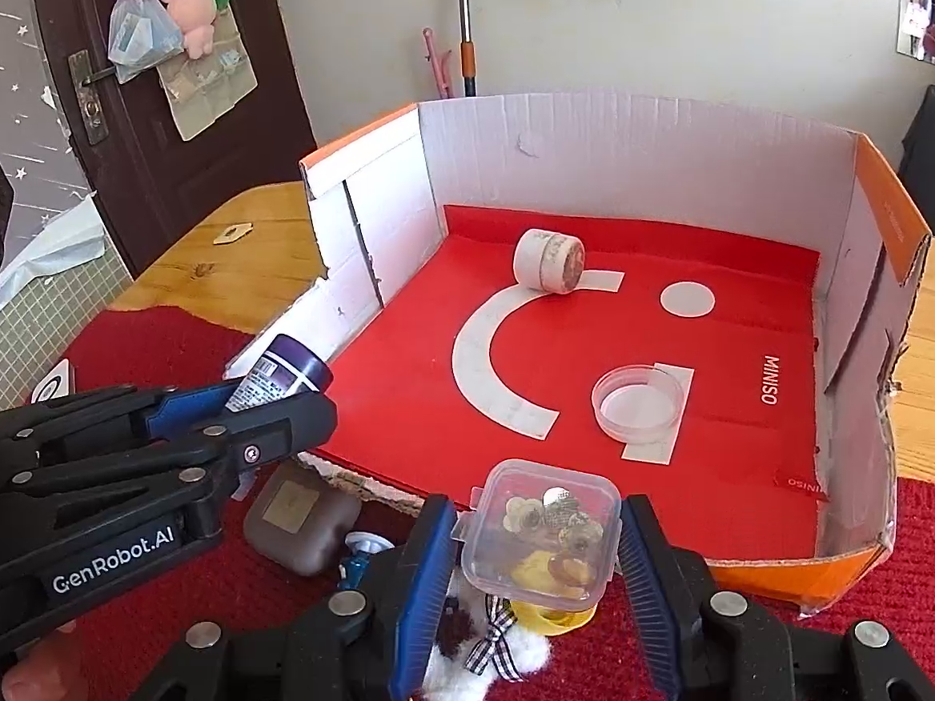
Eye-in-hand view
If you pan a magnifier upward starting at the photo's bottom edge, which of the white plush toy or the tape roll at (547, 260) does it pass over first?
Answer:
the white plush toy
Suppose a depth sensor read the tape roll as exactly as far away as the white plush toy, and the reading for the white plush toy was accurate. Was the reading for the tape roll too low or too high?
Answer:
too low
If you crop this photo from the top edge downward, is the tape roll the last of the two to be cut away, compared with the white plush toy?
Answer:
no
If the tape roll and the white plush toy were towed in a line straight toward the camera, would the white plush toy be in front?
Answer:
yes
